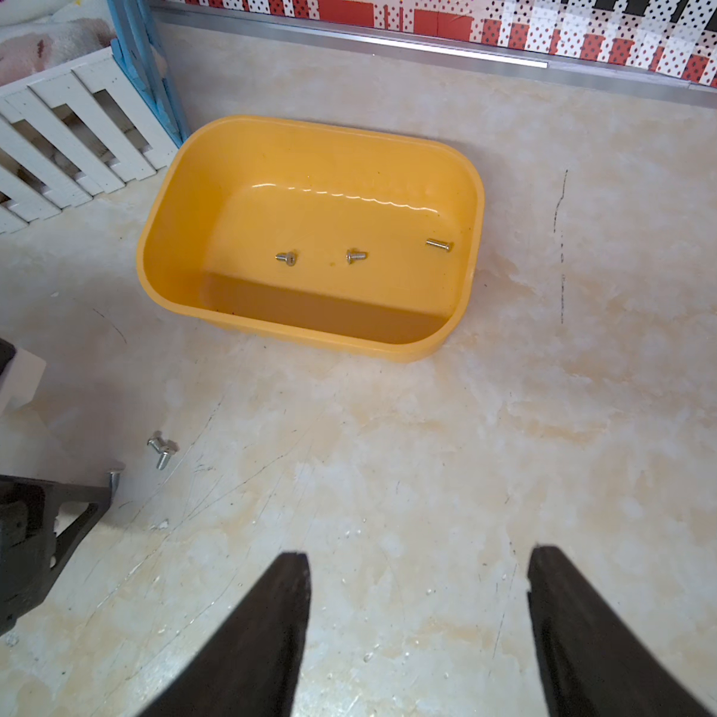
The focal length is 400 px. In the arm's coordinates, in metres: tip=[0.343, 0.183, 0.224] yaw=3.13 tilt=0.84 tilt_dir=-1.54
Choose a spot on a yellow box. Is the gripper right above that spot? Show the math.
Yellow box: pixel (272, 187)
Where the gripper would land: (425, 543)
Gap right in the image ≈ -0.142 m
Gap up in the image ≈ 0.282 m
Image right, in the arm's axes = (cos(yaw), sin(yaw)) = (cos(3.13), sin(3.13)) = (-1.000, 0.012)
Image up, in the arm's axes = (-sin(yaw), cos(yaw)) = (-0.012, -1.000)
Move = gap right * image right + gap up * image up = -0.142 * (-1.000, 0.012) + 0.282 * (-0.012, -1.000) = (0.139, -0.284) m
Goal = tip + move = (0.343, 0.183) + (0.139, -0.284) = (0.482, -0.101) m
Length of the move = sqrt(0.139^2 + (-0.284)^2) = 0.316 m
Lined up (within 0.02 m)? 0.316 >= 0.02, so no
